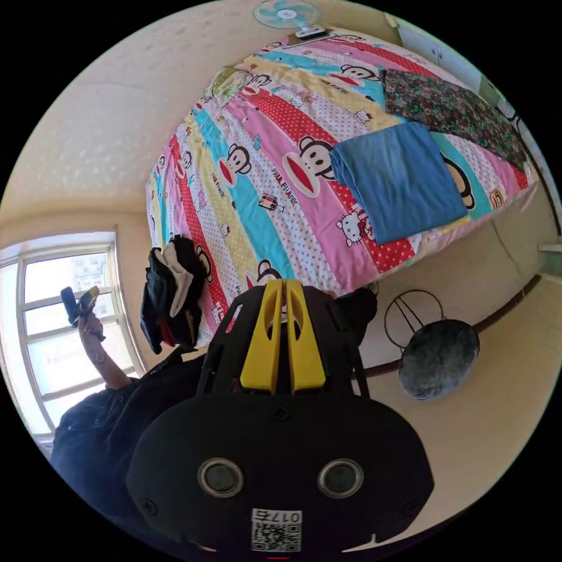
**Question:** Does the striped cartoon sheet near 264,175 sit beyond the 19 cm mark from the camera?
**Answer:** yes

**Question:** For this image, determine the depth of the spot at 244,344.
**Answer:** 7.3 cm or so.

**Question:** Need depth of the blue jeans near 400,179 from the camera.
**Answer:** Somewhere near 26.7 cm.

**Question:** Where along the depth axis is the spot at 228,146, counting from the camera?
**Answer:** Roughly 52.0 cm.

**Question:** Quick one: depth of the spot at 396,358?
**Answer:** Maybe 86.4 cm.

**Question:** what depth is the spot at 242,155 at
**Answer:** The depth is 49.5 cm.

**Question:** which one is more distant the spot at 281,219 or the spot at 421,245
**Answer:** My answer is the spot at 281,219.

